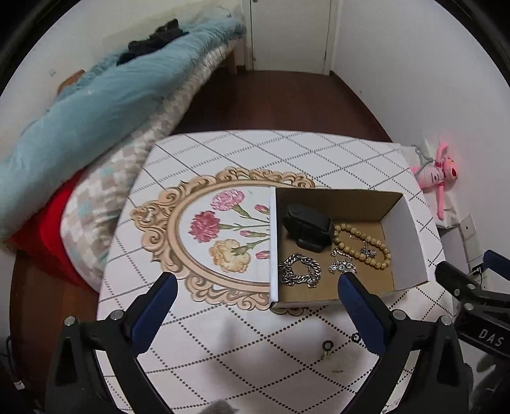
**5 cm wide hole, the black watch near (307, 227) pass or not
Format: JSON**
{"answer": false}

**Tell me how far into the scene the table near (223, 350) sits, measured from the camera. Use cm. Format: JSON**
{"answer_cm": 18.2}

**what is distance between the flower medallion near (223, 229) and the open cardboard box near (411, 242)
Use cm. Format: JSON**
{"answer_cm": 24.8}

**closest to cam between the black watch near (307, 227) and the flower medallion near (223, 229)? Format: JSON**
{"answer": "black watch"}

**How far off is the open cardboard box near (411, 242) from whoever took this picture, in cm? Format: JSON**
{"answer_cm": 18.3}

